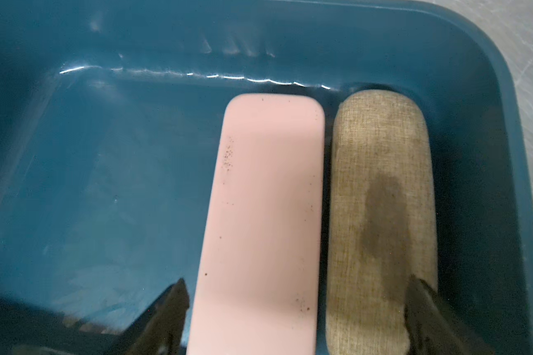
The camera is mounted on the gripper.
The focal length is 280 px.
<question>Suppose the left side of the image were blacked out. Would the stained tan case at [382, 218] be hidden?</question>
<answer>no</answer>
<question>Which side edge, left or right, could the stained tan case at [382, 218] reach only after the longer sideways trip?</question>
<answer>left</answer>
